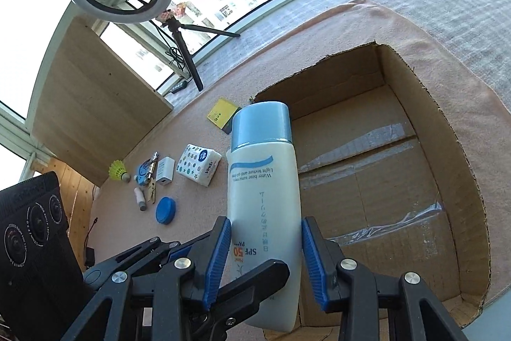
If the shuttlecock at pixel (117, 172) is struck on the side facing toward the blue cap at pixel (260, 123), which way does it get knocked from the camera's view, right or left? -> Left.
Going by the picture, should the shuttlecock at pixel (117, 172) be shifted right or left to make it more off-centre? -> Left.
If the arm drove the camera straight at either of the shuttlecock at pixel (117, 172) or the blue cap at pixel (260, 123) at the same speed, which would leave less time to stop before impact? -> The blue cap.
